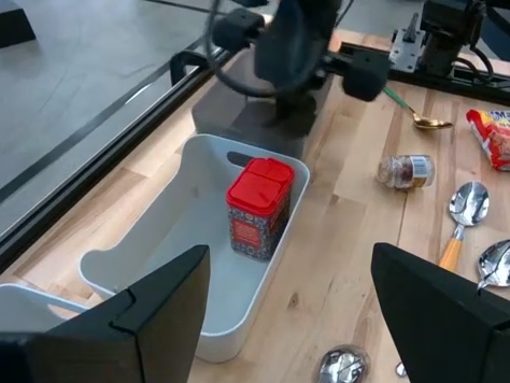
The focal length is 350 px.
Q1. How far to the left or right of where the gripper is pointing is the red-lidded jar at (258, 207) (inches)?
A1. Left by 0.5 inches.

Q2. Check whether the white bin at (189, 184) sits less than 9 inches away from the jaw tips. (yes/no)
A2. No.

Q3. By how much should the gripper move forward to bring its tips level with the red-lidded jar at (258, 207) (inches)?
A3. ~7.3 inches.

